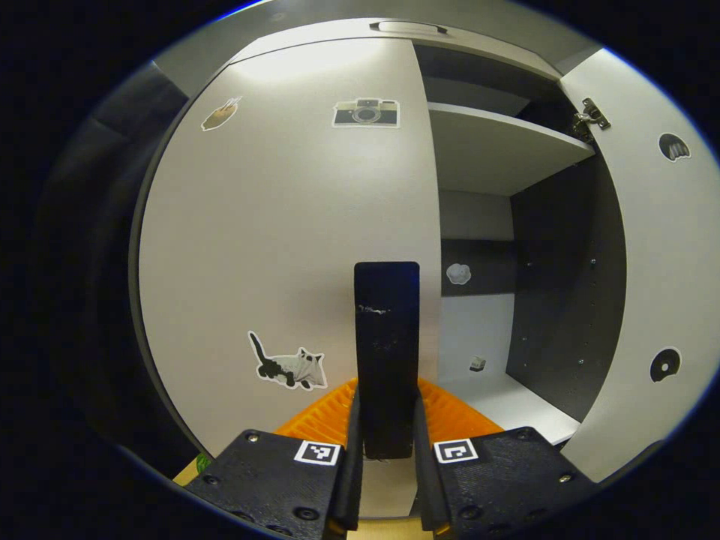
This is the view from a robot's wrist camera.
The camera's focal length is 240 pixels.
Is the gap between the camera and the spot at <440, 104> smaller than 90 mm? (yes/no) No
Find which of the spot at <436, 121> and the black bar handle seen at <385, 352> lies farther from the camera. The spot at <436, 121>
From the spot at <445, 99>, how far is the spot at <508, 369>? 634 mm
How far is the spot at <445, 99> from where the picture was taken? 299 mm
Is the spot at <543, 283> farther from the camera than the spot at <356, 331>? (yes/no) Yes
